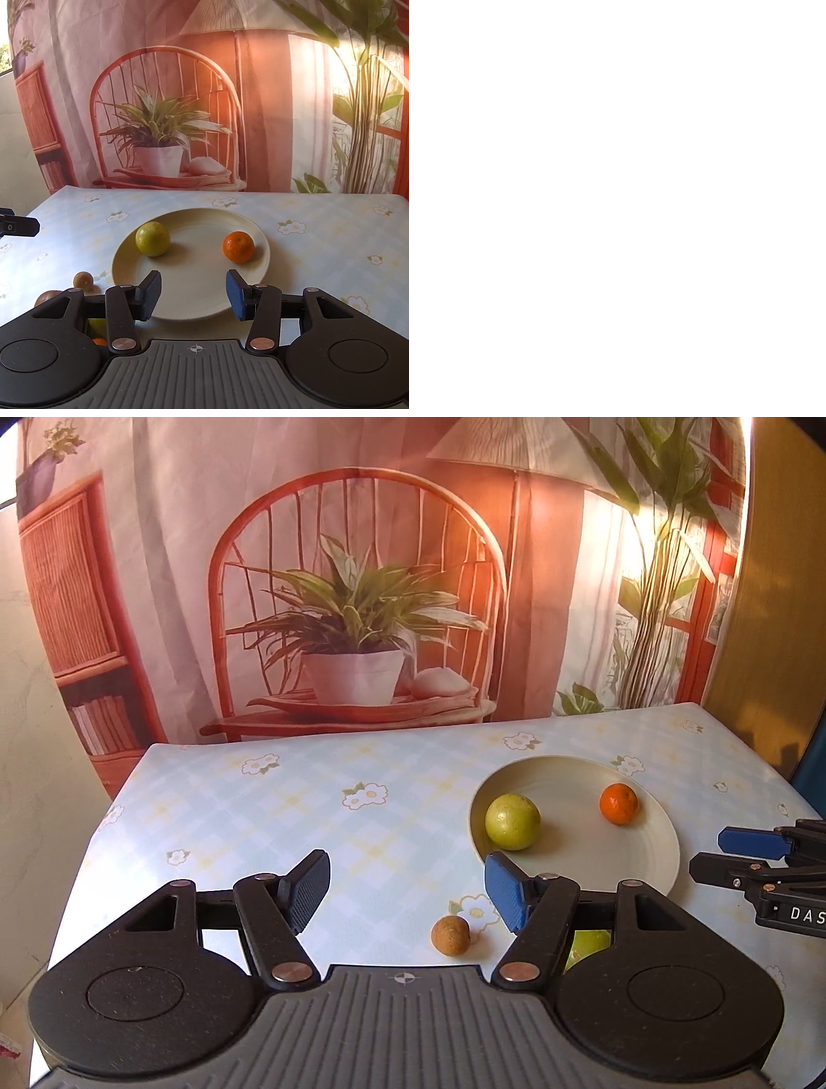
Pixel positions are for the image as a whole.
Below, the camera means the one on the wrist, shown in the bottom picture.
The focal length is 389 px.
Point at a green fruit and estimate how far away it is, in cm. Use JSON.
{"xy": [512, 822], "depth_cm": 29.2}
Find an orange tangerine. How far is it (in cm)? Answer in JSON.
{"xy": [619, 802], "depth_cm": 31.4}
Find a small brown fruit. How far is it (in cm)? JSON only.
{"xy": [451, 935], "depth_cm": 23.3}
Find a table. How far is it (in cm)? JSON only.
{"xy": [288, 810], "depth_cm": 36.2}
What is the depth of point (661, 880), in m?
0.258
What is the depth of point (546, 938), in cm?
7.0
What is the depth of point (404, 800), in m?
0.372
